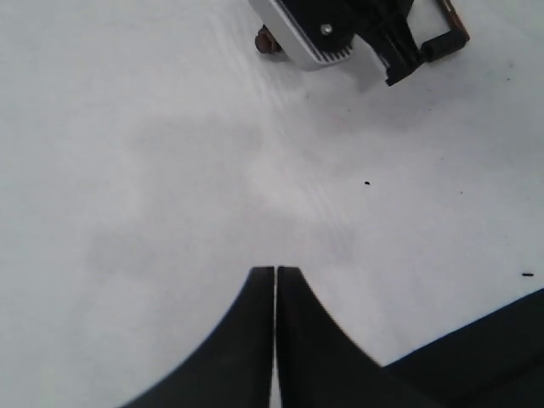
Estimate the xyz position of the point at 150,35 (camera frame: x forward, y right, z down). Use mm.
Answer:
(368, -106, -131)

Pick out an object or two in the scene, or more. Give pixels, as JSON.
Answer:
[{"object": "held bolt", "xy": [268, 40]}]

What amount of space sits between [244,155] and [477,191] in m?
0.19

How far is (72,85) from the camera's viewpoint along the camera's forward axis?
0.34 metres

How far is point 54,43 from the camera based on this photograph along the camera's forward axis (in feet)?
1.17

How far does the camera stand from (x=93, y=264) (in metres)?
0.29

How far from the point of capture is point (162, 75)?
0.35 m

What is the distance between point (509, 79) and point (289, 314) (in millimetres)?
384

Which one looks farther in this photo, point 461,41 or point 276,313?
point 461,41

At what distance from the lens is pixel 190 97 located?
1.133 feet

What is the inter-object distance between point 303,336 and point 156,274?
22.7cm

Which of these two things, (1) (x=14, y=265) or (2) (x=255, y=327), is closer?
(2) (x=255, y=327)

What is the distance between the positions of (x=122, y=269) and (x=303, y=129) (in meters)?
0.17

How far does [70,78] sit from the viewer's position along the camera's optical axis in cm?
34.2

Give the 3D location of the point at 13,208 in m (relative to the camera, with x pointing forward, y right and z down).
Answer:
(0.298, -0.182, 0.016)

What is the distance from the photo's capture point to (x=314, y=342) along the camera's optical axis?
78 millimetres

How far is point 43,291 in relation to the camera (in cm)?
27.9
